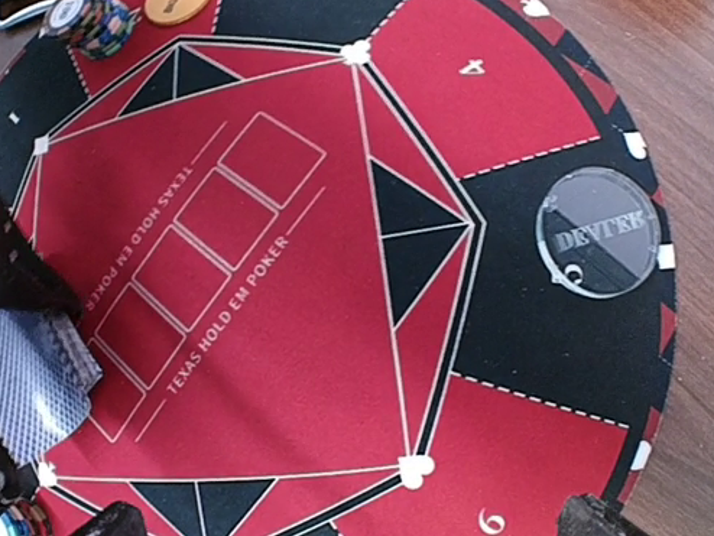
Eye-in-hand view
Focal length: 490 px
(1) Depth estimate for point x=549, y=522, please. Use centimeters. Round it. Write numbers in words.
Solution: nineteen centimetres
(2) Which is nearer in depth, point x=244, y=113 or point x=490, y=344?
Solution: point x=490, y=344
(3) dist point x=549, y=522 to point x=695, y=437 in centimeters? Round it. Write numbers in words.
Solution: eight centimetres
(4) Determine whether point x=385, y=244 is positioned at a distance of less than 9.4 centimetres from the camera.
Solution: no
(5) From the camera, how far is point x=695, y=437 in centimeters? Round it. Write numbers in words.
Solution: nineteen centimetres
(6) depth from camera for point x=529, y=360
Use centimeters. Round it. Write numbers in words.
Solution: twenty centimetres
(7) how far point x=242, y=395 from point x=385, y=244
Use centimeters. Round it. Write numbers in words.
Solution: ten centimetres
